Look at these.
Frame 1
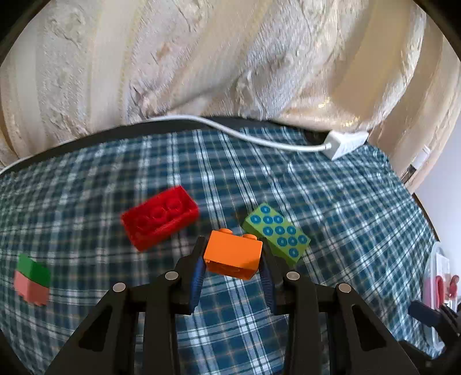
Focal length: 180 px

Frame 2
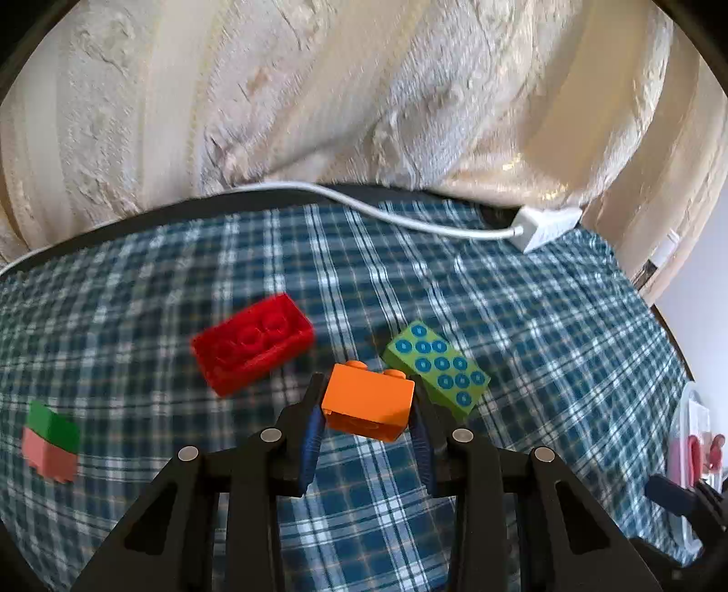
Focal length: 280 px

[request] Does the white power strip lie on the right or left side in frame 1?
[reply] right
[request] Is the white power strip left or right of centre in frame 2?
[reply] right
